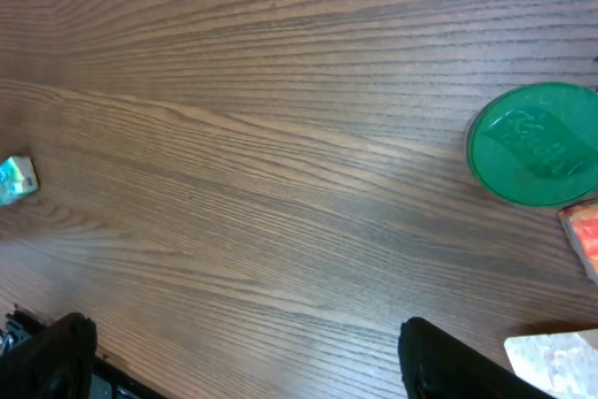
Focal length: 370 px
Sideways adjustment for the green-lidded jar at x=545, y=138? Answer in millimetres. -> 151 millimetres to the right
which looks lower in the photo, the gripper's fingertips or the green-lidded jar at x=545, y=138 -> the gripper's fingertips
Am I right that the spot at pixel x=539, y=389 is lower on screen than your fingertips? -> yes
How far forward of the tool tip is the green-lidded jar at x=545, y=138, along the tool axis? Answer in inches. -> approx. 4.6 inches
